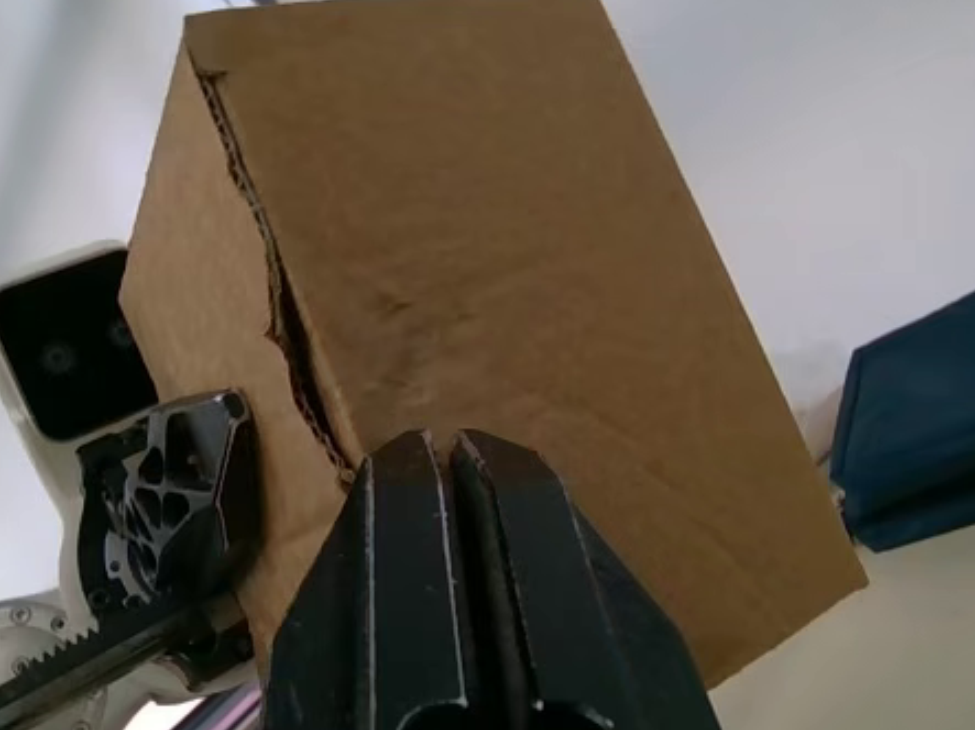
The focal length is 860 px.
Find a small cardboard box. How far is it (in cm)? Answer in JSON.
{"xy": [419, 216], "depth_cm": 11.5}
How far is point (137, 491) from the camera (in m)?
0.163
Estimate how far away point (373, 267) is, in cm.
11.1
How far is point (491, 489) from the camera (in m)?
0.079
